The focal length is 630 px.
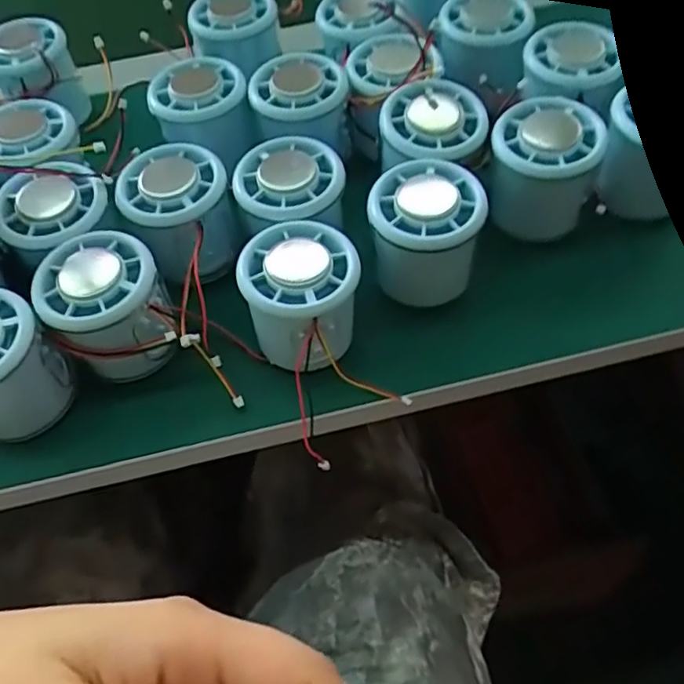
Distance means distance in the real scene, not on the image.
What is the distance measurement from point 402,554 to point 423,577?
21mm

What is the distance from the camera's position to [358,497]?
1.447ft

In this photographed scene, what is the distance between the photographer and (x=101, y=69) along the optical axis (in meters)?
0.457

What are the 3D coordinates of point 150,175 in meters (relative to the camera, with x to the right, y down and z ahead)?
(-0.097, -0.085, 0.321)

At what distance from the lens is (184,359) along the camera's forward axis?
33.9 cm

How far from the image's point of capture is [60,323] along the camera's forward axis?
27.9 centimetres

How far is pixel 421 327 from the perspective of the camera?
365mm

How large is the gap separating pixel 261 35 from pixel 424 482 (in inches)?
13.84

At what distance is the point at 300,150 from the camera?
0.327 m

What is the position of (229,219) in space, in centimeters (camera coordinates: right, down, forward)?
(-5.9, -6.5, 33.2)

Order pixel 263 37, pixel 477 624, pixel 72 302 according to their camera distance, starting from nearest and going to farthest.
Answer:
1. pixel 72 302
2. pixel 263 37
3. pixel 477 624

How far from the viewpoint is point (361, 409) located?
31.4 centimetres

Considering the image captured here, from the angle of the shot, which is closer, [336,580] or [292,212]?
[292,212]

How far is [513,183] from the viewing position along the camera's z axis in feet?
1.138

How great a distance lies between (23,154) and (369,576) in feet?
1.037

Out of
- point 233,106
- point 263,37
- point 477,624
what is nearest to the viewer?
point 233,106

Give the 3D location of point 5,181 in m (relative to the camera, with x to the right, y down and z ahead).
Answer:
(-0.162, -0.077, 0.304)

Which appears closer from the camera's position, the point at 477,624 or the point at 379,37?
the point at 379,37

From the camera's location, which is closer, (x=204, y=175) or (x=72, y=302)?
(x=72, y=302)

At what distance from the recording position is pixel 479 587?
0.482m

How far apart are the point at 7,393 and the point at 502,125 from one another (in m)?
0.284

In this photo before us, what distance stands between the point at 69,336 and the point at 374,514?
0.239 m

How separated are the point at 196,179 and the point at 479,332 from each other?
185 millimetres
